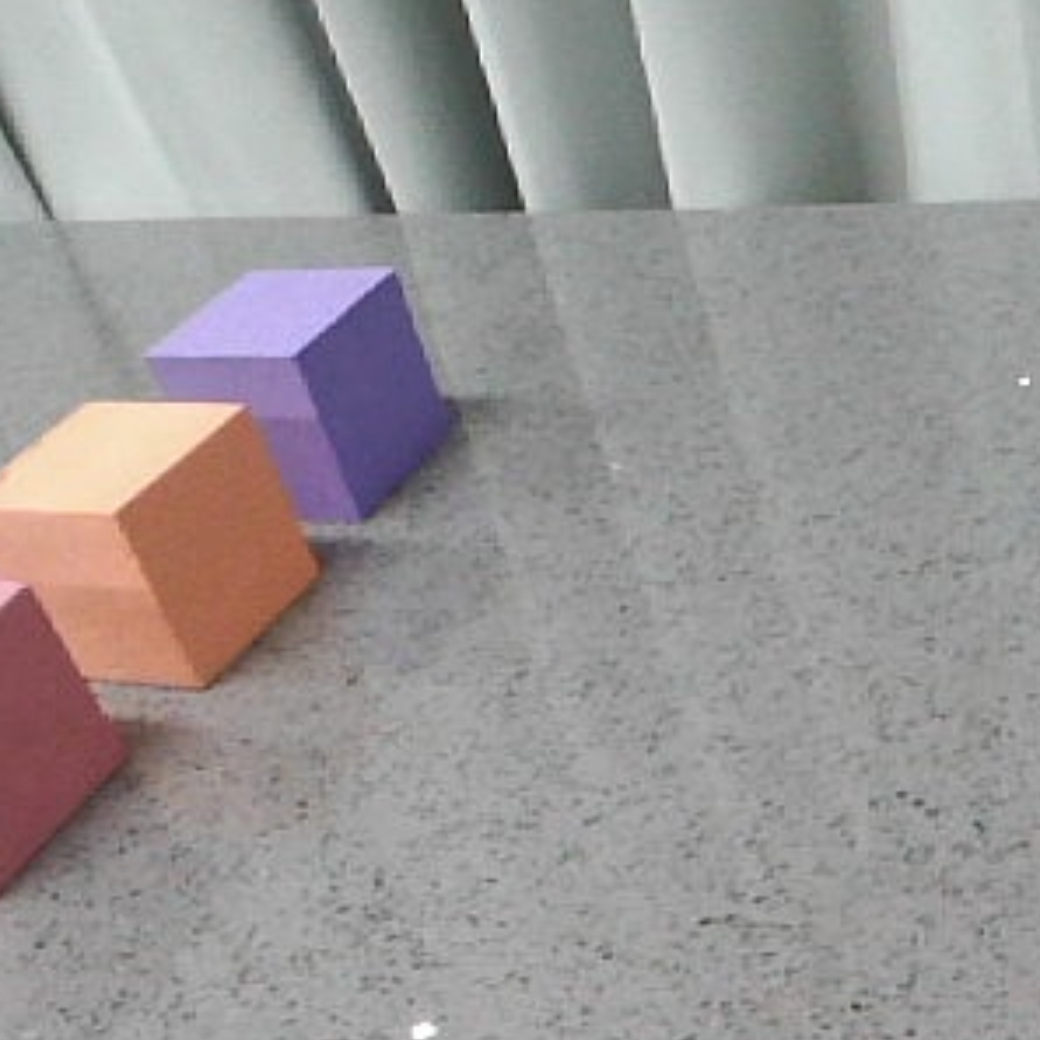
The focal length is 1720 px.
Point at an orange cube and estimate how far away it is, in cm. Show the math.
Location: (141, 516)
Edge pixels: (63, 419), (246, 644)
Size in pixels = sqrt((246 - 63)^2 + (644 - 419)^2) = 290 px
True size: about 8.6 cm
Depth = focal length * true size / size in pixels = 1720 * 8.6 / 290 = 51.0 cm
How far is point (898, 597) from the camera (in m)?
0.465
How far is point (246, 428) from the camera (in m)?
0.501
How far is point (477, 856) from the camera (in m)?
0.415
